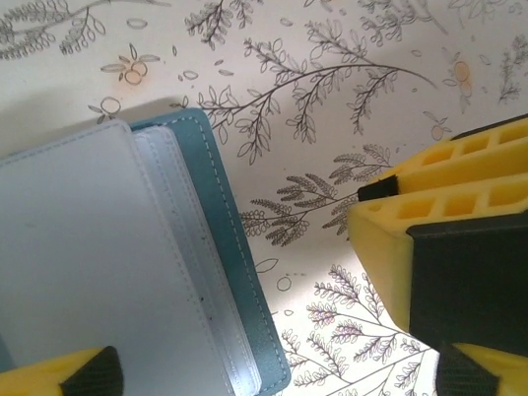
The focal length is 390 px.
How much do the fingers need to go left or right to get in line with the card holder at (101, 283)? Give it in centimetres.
left: 4.7
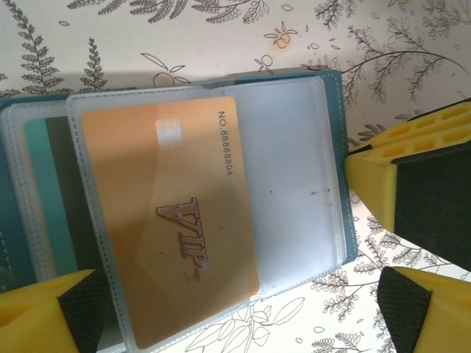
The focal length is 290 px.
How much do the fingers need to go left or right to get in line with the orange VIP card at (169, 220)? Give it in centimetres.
left: 2.6
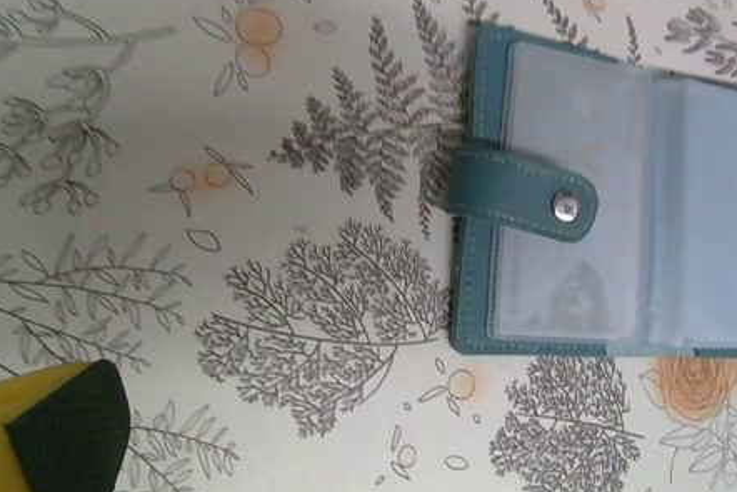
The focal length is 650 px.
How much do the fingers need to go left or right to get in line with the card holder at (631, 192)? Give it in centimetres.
right: 6.8
